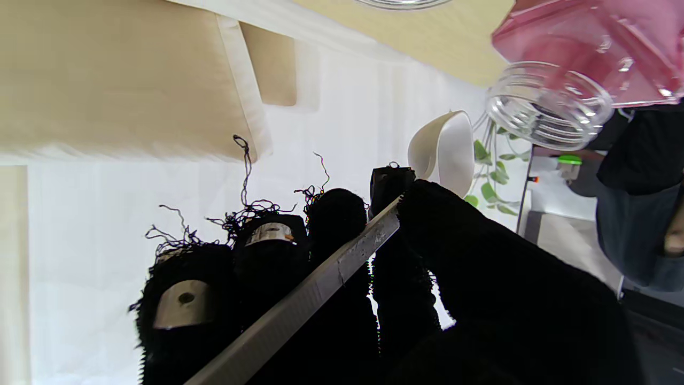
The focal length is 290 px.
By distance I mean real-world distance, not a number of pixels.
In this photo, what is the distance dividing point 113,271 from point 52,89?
218mm

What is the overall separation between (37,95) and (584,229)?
3.177 m

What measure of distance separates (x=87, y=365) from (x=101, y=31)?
0.399m

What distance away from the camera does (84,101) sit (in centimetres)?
33.4

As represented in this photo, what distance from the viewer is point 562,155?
2.465 meters

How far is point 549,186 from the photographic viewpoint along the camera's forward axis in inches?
103.37

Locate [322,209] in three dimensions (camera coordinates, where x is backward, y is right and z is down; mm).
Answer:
(-94, -5, 5)

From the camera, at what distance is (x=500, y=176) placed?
948 mm

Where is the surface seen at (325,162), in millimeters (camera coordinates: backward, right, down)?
(-540, -21, -54)

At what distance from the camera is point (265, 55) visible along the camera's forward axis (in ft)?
1.519

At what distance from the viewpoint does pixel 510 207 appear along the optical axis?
0.976 metres

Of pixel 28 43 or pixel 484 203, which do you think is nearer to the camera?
pixel 28 43

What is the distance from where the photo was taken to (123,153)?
357 millimetres

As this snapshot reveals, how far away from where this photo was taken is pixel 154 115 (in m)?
0.375

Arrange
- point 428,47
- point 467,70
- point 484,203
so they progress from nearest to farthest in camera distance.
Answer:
point 428,47
point 467,70
point 484,203

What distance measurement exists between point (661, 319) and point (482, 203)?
125.45 inches

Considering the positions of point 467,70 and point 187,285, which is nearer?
point 187,285
